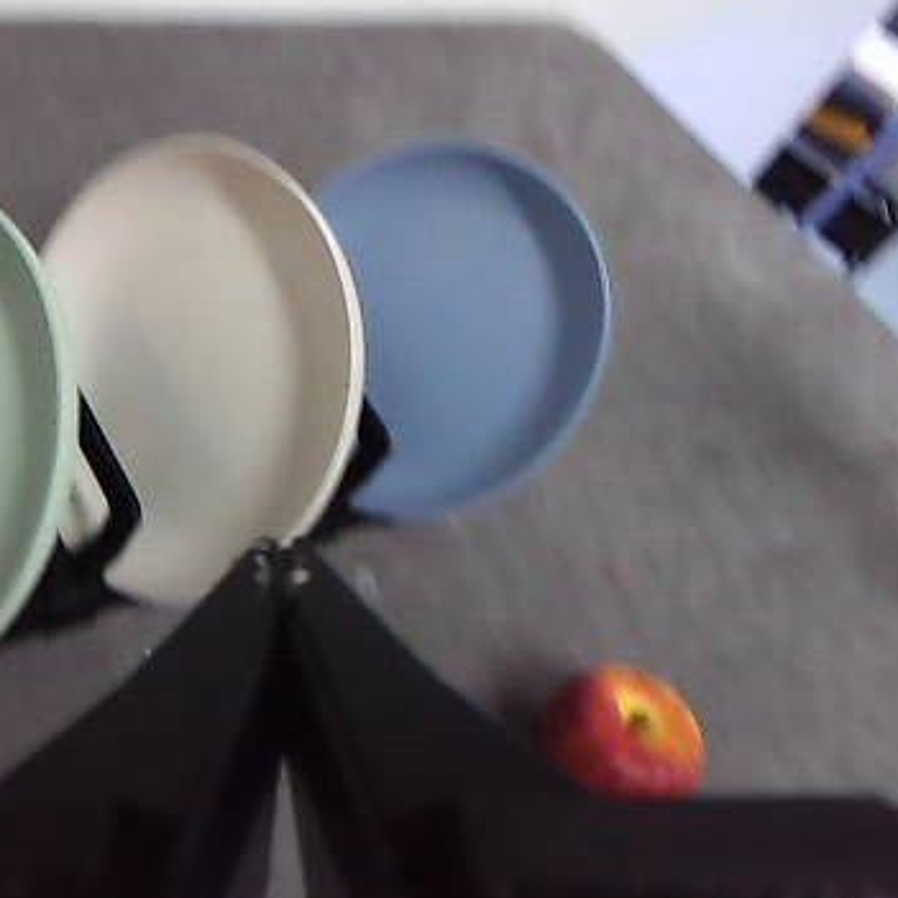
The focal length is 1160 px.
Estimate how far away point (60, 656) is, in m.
0.512
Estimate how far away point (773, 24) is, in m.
1.318
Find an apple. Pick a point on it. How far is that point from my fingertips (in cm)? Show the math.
Where the fingertips would meet: pixel (279, 578), depth ~ 13.3 cm
Apple: pixel (615, 727), depth ~ 50.5 cm
Forward = object depth - fingertip depth = 50.5 - 13.3 = 37.2 cm
Right of the fingertips ~ 14.5 cm
Down from the fingertips ~ 14.0 cm
Distance = sqrt(forward**2 + right**2 + down**2) = sqrt(37.2**2 + 14.5**2 + 14.0**2) = 42.3 cm
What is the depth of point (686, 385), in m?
0.799
